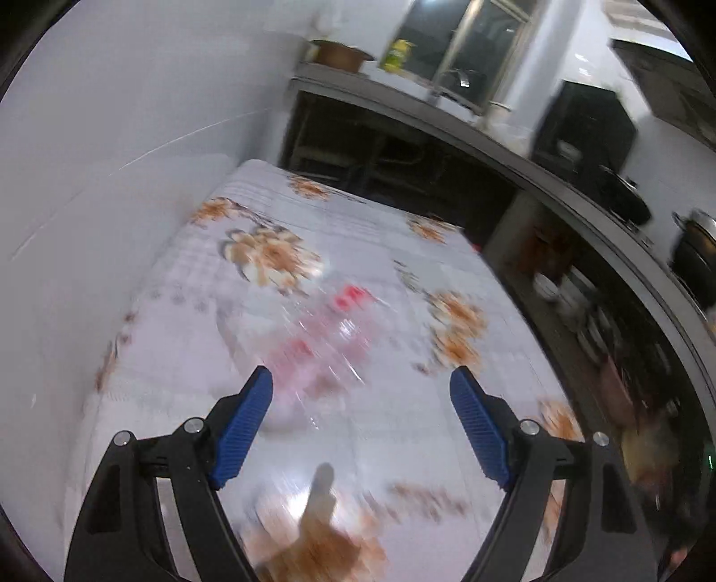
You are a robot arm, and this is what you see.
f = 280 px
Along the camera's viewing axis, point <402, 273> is 0.406 metres out.
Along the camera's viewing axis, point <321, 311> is 0.289 metres out.
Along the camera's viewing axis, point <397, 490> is 0.173 metres out.
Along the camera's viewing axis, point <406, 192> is 1.318 metres out.
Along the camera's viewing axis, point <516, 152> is 0.981 metres out.
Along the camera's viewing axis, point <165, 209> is 0.254 metres out.
